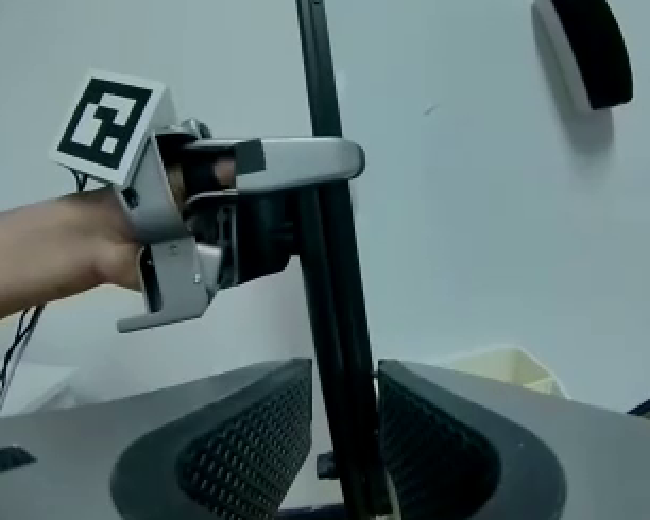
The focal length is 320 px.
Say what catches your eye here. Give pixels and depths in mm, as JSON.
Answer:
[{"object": "eraser", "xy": [585, 41], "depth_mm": 161}]

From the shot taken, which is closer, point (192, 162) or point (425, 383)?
point (425, 383)

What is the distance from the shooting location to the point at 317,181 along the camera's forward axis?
176mm

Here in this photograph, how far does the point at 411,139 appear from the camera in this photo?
0.21 metres

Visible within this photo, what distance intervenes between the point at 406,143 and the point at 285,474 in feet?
0.65

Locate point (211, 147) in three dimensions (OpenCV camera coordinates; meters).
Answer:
(-0.065, -0.061, 0.168)

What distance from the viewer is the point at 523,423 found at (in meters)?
0.07

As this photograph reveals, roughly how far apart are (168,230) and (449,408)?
0.515ft

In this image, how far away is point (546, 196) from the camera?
0.698 ft

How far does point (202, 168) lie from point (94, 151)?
6.2 centimetres

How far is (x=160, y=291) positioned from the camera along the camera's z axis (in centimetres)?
18.0

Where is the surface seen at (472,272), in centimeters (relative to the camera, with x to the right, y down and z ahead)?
(10.9, 1.2, 22.6)

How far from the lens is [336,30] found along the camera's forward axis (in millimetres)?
190

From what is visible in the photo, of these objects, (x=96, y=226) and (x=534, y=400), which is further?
(x=96, y=226)

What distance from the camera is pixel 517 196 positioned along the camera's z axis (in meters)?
0.21

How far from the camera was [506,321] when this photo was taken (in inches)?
9.20

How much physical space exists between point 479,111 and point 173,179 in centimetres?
21.2

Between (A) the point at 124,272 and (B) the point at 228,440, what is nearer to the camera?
(B) the point at 228,440
